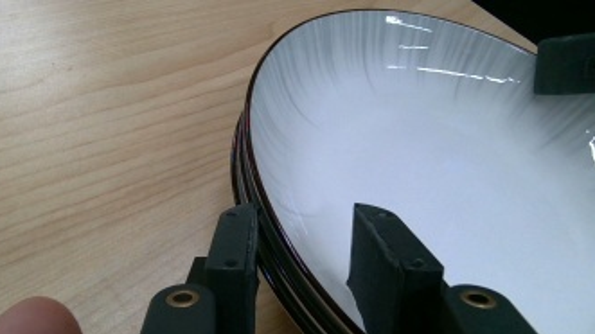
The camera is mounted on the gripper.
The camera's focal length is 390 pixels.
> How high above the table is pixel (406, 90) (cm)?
2.1
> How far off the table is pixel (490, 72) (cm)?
4.0
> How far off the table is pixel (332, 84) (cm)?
2.8
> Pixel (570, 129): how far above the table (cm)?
3.7
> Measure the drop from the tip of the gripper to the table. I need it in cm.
3.7
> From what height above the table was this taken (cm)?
12.8
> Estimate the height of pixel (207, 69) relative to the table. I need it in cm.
0.0
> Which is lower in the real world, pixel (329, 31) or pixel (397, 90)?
pixel (397, 90)
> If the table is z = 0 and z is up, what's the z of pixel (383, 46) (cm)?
3.7
